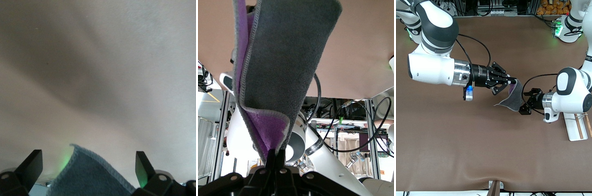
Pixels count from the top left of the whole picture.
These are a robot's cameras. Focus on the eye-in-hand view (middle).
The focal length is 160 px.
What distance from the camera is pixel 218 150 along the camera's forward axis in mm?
1246

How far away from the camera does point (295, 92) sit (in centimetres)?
16.0

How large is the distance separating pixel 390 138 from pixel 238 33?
75.4cm

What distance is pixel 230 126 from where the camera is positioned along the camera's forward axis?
248 mm

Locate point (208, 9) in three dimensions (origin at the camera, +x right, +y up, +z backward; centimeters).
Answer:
(-29.0, 29.2, -52.0)

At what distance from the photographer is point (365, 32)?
609 mm

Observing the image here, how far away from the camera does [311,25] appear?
0.160 metres

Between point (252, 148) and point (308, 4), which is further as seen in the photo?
point (252, 148)

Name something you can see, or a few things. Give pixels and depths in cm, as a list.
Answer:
- towel (283,59): 15.9 cm

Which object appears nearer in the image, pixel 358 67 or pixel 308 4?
pixel 308 4

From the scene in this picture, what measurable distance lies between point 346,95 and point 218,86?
96.3 cm

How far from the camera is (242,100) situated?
0.509ft

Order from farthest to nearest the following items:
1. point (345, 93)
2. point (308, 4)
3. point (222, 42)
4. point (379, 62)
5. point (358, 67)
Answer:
point (345, 93) → point (358, 67) → point (379, 62) → point (222, 42) → point (308, 4)

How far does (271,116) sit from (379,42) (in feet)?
2.178

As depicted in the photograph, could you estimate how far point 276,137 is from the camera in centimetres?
15.1

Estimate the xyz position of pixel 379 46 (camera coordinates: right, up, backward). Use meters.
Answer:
(0.343, 0.214, -0.682)

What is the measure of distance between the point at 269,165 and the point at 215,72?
0.973m

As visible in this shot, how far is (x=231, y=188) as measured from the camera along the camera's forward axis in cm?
10.0
